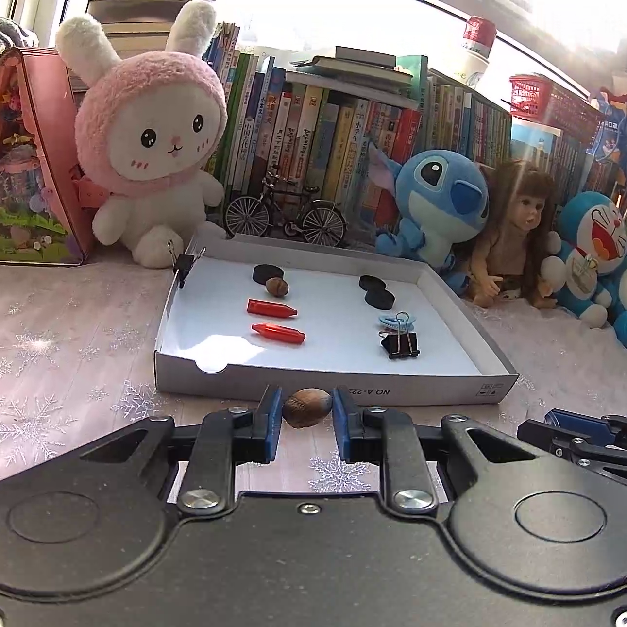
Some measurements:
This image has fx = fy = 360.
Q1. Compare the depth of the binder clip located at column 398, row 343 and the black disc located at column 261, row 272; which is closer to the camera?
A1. The binder clip.

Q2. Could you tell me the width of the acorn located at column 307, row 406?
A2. 2.1 cm.

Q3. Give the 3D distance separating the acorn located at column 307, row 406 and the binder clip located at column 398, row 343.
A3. 19.8 cm.

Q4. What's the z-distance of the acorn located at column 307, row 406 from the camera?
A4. 14.6 cm.

